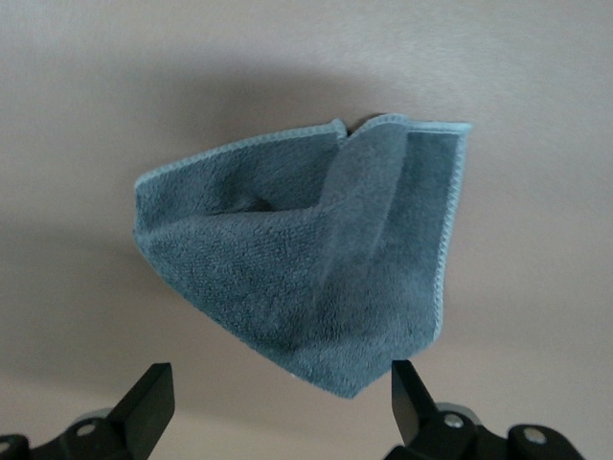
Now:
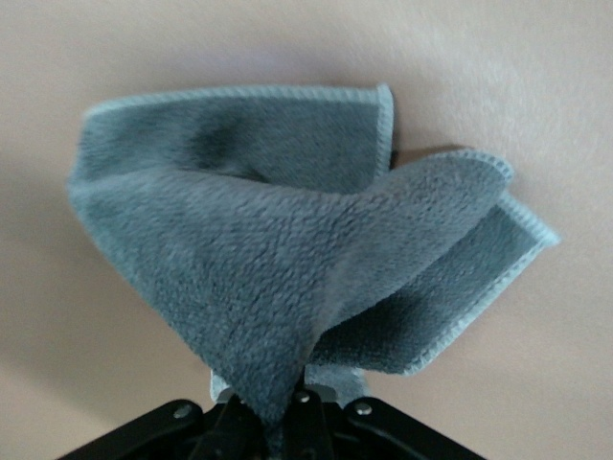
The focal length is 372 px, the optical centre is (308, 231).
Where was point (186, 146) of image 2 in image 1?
[208, 192]
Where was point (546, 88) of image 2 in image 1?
[446, 88]
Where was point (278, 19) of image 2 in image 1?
[253, 89]
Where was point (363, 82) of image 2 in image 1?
[322, 120]
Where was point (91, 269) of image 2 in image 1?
[160, 300]
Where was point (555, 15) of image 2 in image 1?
[436, 42]
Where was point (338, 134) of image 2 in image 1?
[315, 155]
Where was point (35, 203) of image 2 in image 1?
[108, 262]
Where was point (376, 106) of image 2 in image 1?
[334, 134]
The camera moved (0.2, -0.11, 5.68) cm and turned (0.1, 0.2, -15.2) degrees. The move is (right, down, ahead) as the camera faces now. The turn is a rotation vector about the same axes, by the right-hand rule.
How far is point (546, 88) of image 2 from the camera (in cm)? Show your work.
Same point in image 1: (446, 88)
Lens distortion: small
Without the rotation = (446, 88) rotated by (-0.1, -0.2, 15.2) degrees = (477, 130)
Disparity in x = 477 - 546 = -69 px
Pixels from centre = 477 - 308 = 169 px
Depth = (focal length * move right - pixels from centre * move ahead) / disparity = (372 * 0.2 - 169 * 5.68) / (-69) = (74.4 - 959.92) / (-69) = -885.52 / (-69) = 12.8 cm
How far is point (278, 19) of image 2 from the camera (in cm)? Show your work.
Same point in image 1: (253, 89)
Lens distortion: small
Without the rotation = (253, 89) rotated by (-0.1, -0.2, 15.2) degrees = (291, 80)
Disparity in y = 80 - 19 = 61 px
Pixels from centre = 80 - 231 = -151 px
Depth = (focal length * move down - pixels from centre * move ahead) / disparity = (372 * (-0.11) - (-151) * 5.68) / 61 = (-40.92 - (-857.68)) / 61 = 816.76 / 61 = 13.4 cm
